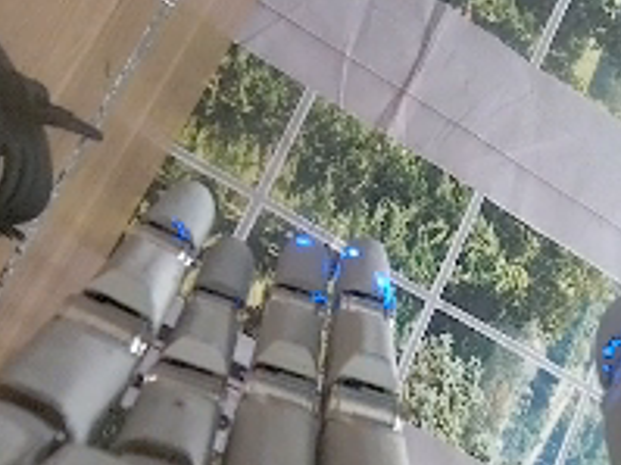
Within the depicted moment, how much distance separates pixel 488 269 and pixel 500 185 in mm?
84

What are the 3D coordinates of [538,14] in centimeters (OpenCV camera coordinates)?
(25.1, -21.5, 76.6)

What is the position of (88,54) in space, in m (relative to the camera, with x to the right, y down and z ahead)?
(-0.098, -0.072, 0.342)

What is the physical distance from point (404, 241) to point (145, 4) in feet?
1.26

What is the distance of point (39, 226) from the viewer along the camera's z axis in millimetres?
396

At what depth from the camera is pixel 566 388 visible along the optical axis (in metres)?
0.71

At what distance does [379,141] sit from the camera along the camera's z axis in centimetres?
71.7

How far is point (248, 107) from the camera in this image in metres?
0.70

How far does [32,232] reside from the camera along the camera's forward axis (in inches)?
15.47

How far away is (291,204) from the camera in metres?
0.69

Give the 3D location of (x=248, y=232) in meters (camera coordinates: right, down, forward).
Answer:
(-0.056, 0.003, 0.681)

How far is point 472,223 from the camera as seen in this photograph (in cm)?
71.8

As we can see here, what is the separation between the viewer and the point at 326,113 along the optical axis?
28.08 inches

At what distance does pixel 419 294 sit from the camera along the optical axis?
0.70m

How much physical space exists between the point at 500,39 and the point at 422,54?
0.09 metres
